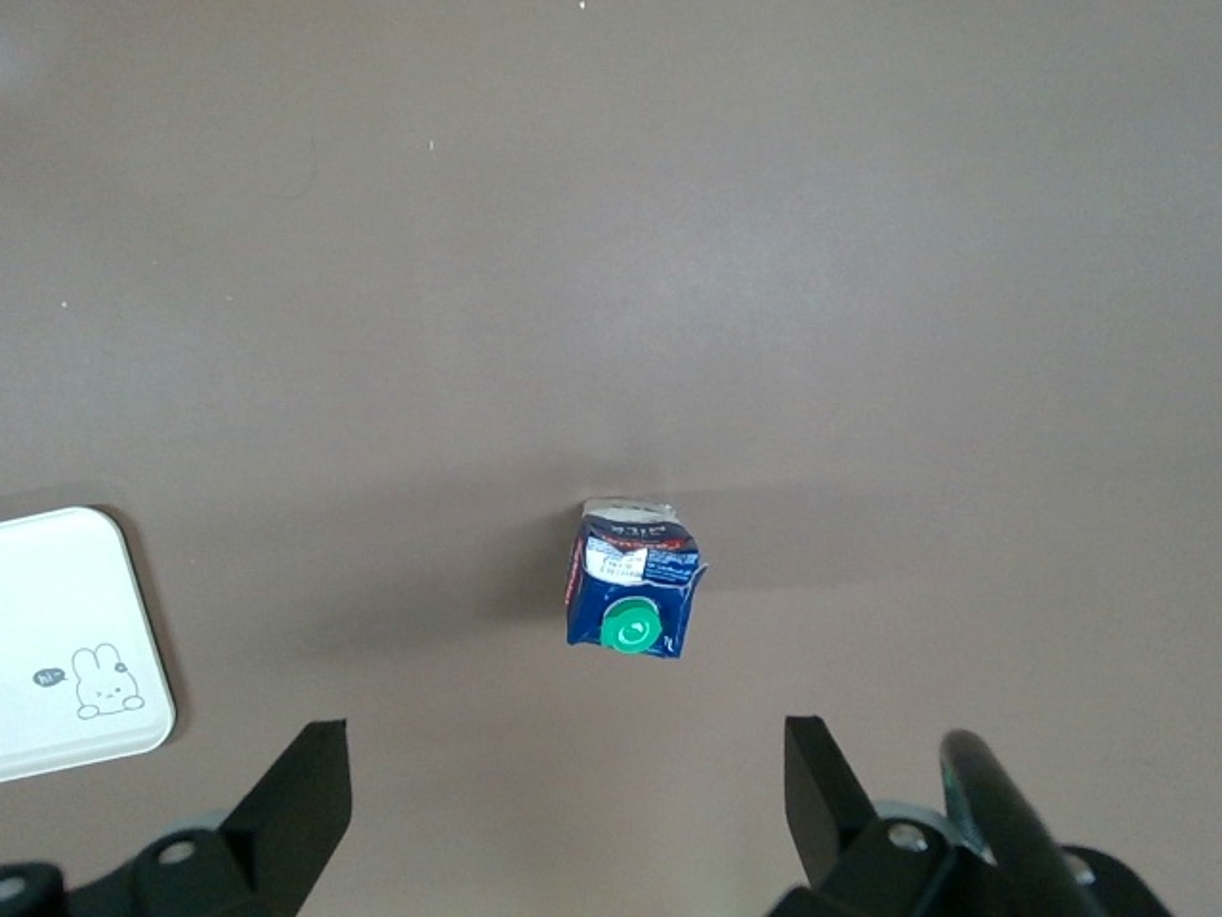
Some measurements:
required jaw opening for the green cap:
3.1 cm
